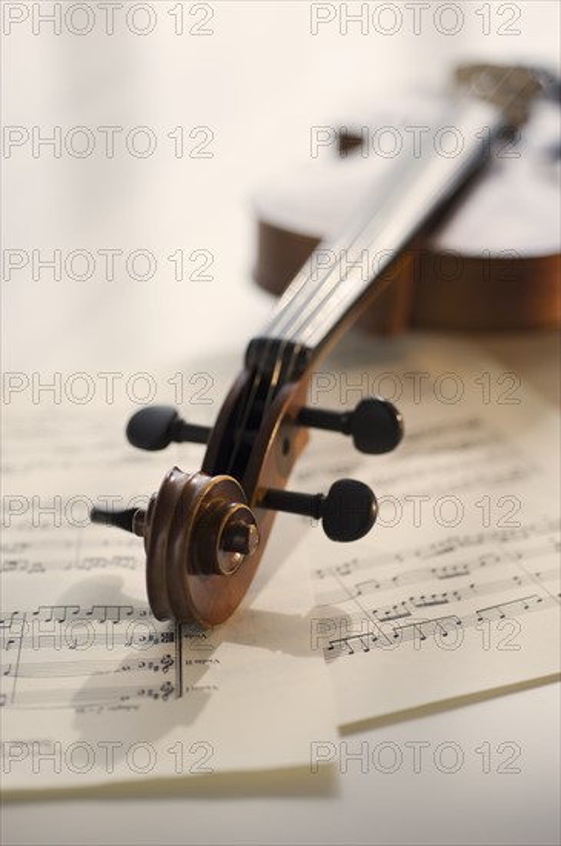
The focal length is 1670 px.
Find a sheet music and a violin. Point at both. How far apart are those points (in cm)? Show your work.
Sheet music: pixel (441, 542), depth ≈ 67.9 cm
Violin: pixel (275, 385), depth ≈ 65.6 cm
Gap in the image plane ≈ 9.2 cm
Depth gap = 67.9 - 65.6 = 2.3 cm
Distance = sqrt(gap in the image plane^2 + depth gap^2) = sqrt(9.2^2 + 2.3^2) = 9.5 cm
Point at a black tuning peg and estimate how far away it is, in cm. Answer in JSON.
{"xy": [331, 508], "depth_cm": 60.7}
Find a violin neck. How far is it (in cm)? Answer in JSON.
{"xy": [372, 242], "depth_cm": 77.8}
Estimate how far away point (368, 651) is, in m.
0.62
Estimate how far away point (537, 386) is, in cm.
80.5
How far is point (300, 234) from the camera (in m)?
0.83
